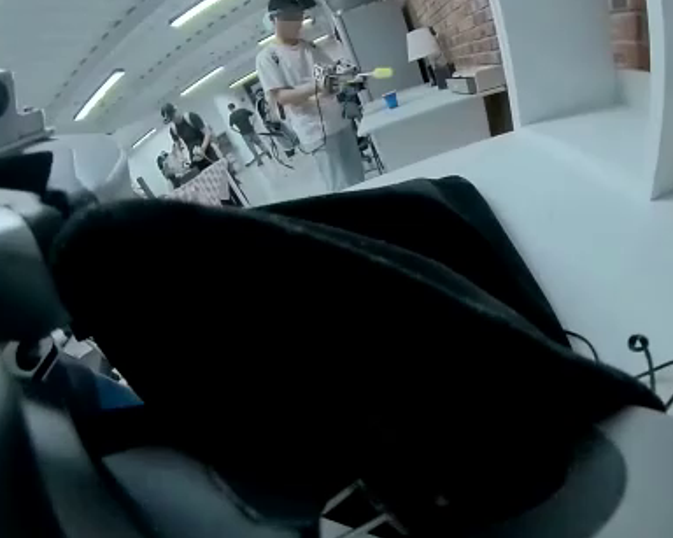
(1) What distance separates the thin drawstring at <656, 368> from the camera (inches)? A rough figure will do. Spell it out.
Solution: Three inches.
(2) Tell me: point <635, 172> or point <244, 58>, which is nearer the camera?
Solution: Point <635, 172>.
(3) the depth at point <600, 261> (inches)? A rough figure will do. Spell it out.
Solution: Five inches.
